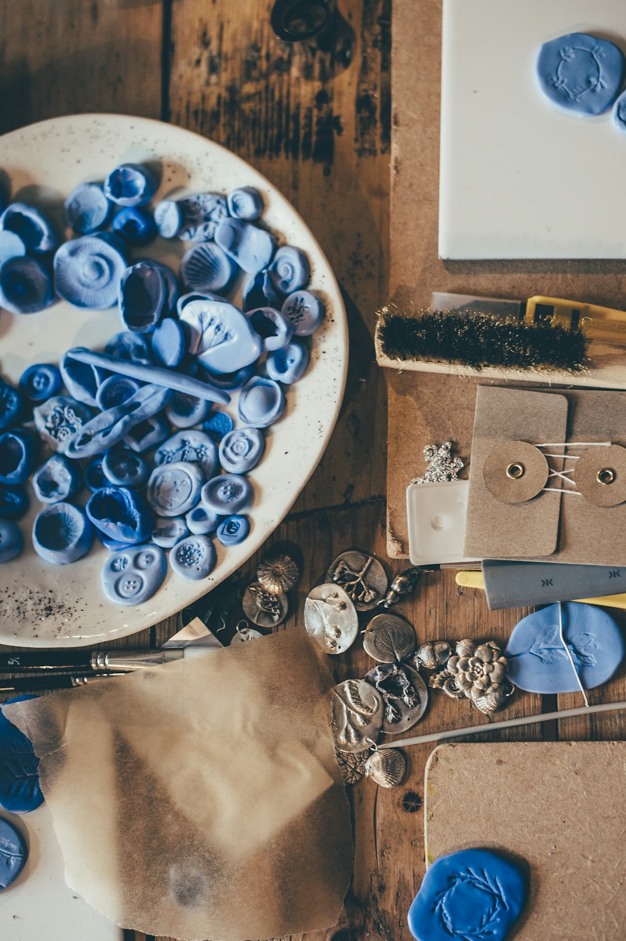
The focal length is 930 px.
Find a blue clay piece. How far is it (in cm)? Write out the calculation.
Pixel: (580, 72)
Edge pixels: (538, 57), (620, 87)
Size in pixels = √((620 − 538)² + (87 − 57)²) = 87 px
Actual size ≈ 2.9 cm
Distance from the camera = focal length × actual size / size in pixels = 930 × 2.9 / 87 = 31.0 cm
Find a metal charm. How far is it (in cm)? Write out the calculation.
Pixel: (330, 618)
Edge pixels: (320, 585), (342, 652)
Size in pixels = √((342 − 320)² + (652 − 585)²) = 71 px
Actual size ≈ 2.5 cm
Distance from the camera = focal length × actual size / size in pixels = 930 × 2.5 / 71 = 32.7 cm
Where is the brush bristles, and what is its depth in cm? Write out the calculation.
Pixel: (479, 342)
Edge pixels: (377, 330), (584, 351)
Size in pixels = √((584 − 377)² + (351 − 330)²) = 208 px
Actual size ≈ 6.9 cm
Distance from the camera = focal length × actual size / size in pixels = 930 × 6.9 / 208 = 30.9 cm
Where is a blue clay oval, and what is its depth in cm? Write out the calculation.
Pixel: (62, 533)
Edge pixels: (49, 561), (92, 498)
Size in pixels = √((92 − 49)² + (561 − 498)²) = 76 px
Actual size ≈ 2.6 cm
Distance from the camera = focal length × actual size / size in pixels = 930 × 2.6 / 76 = 31.8 cm
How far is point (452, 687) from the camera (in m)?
0.33
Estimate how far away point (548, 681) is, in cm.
32.5
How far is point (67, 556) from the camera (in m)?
0.32
